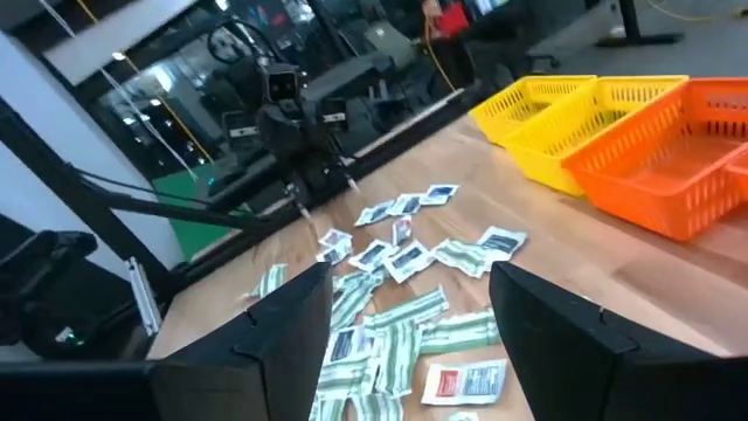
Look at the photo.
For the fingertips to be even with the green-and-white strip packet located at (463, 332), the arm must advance 16.6 centimetres.
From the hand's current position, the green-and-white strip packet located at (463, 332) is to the right.
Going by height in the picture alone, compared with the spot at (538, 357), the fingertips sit higher.
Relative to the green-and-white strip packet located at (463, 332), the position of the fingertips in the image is higher.
